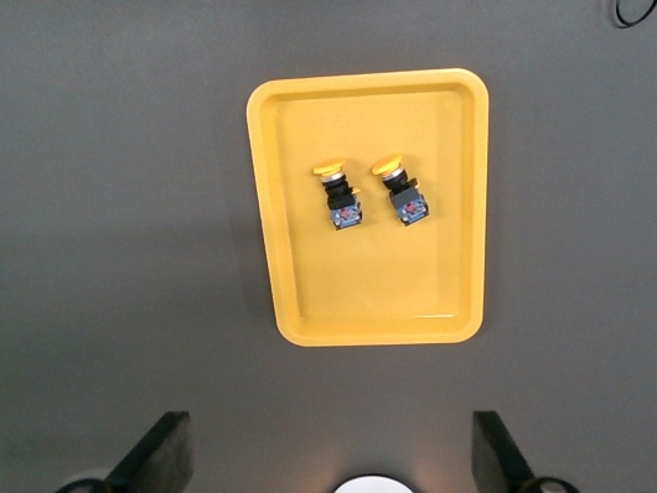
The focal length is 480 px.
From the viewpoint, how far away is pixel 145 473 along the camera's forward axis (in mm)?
122

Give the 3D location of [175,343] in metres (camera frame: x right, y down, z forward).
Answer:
(-0.219, 0.140, 0.696)

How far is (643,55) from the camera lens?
500 mm

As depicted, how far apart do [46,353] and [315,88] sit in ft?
1.84

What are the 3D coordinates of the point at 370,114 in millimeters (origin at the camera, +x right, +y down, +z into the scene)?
(48, -152, 555)

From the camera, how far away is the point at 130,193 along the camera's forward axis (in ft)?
2.05

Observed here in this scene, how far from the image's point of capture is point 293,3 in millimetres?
527

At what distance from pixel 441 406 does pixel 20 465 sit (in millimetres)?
706

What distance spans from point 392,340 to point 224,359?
0.809 feet

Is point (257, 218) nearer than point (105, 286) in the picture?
Yes

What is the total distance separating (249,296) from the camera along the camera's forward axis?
65.6cm

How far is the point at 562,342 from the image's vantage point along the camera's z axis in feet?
2.05

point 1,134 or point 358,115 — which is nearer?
point 358,115

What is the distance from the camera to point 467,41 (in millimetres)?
518

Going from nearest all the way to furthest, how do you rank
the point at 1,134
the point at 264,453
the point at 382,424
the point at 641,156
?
1. the point at 641,156
2. the point at 1,134
3. the point at 382,424
4. the point at 264,453

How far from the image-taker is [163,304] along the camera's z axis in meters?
0.68

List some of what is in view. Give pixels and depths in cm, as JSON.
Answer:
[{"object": "yellow tray", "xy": [376, 295], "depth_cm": 63.2}]

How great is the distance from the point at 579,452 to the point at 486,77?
1.819ft
